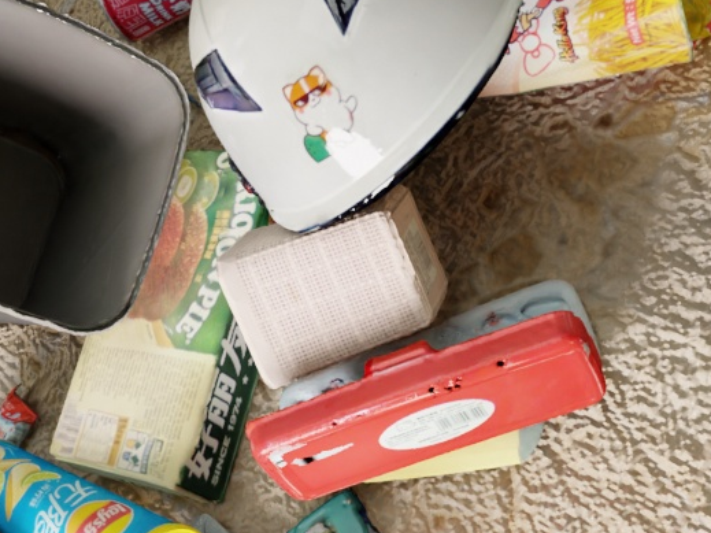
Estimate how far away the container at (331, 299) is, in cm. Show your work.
Opposite edges: (235, 320), (430, 237)
Physical size ≈ 13.1 cm
Size in the image = √((430 - 235)² + (320 - 237)²) = 212 px
Focal length ≈ 1260 px
Distance from the camera = focal length × physical size / size in the image = 1260 × 13.1 / 212 = 77.9 cm
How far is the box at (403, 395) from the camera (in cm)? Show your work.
Opposite edges: (256, 460), (591, 329)
Physical size ≈ 21.3 cm
Size in the image = √((591 - 256)² + (460 - 329)²) = 360 px
Distance from the camera = focal length × physical size / size in the image = 1260 × 21.3 / 360 = 74.5 cm
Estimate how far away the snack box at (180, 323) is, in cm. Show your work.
Opposite edges: (225, 154), (129, 482)
Physical size ≈ 23.8 cm
Size in the image = √((225 - 129)² + (482 - 154)²) = 342 px
Distance from the camera = focal length × physical size / size in the image = 1260 × 23.8 / 342 = 87.7 cm
